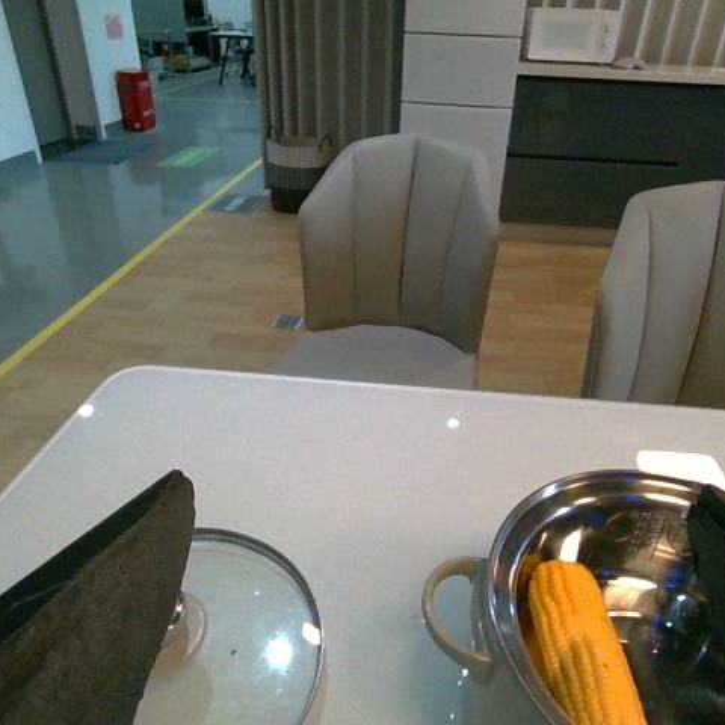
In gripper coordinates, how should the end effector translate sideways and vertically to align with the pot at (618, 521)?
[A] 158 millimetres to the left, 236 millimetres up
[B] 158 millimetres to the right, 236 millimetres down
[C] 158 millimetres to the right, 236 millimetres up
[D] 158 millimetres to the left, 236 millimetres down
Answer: B
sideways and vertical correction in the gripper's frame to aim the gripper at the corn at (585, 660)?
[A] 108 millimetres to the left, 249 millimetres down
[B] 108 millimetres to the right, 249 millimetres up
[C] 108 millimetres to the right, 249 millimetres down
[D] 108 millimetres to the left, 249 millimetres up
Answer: C
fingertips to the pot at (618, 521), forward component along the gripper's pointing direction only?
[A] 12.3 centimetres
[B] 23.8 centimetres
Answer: B
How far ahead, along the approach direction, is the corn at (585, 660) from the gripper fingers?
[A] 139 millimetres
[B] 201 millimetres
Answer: A
